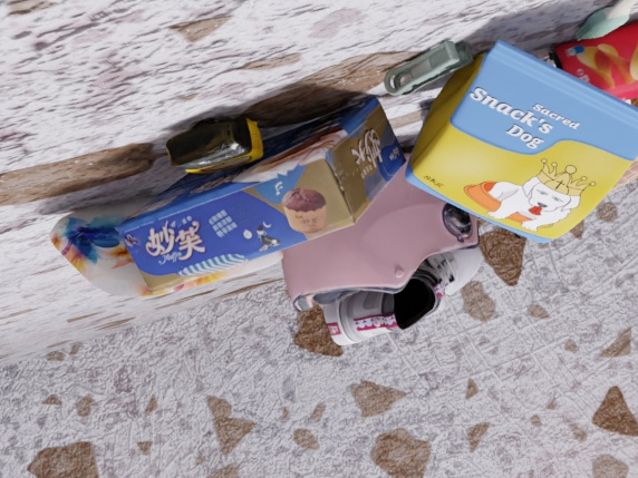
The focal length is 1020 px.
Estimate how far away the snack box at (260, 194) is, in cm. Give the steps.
Edges: (129, 255), (398, 143)
Real size across the view ≈ 25.2 cm
Size in the image = √((398 − 129)² + (255 − 143)²) = 291 px
Distance = focal length × real size / size in the image = 1020 × 25.2 / 291 = 88.3 cm
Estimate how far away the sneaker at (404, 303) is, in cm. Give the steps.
Edges: (328, 328), (483, 261)
Real size across the view ≈ 21.9 cm
Size in the image = √((483 − 328)² + (328 − 261)²) = 169 px
Distance = focal length × real size / size in the image = 1020 × 21.9 / 169 = 132.2 cm
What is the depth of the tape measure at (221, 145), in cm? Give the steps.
Edges: (168, 155), (261, 134)
Real size across the view ≈ 7.6 cm
Size in the image = √((261 − 168)² + (155 − 134)²) = 95 px
Distance = focal length × real size / size in the image = 1020 × 7.6 / 95 = 81.6 cm
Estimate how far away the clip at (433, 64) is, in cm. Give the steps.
Edges: (384, 88), (468, 46)
Real size across the view ≈ 7.5 cm
Size in the image = √((468 − 384)² + (88 − 46)²) = 94 px
Distance = focal length × real size / size in the image = 1020 × 7.5 / 94 = 81.4 cm
